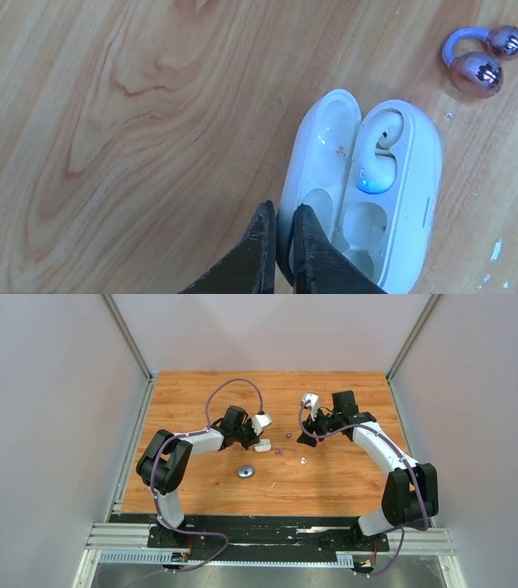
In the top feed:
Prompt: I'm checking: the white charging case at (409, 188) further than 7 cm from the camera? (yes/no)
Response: Yes.

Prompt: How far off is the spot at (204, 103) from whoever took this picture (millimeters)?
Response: 181 mm.

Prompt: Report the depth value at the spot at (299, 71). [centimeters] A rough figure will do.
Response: 18 cm.

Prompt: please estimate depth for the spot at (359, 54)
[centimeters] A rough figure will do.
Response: 17 cm.

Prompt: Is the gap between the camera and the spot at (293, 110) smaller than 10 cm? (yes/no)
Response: No.

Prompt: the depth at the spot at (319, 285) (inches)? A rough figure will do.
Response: 3 in.

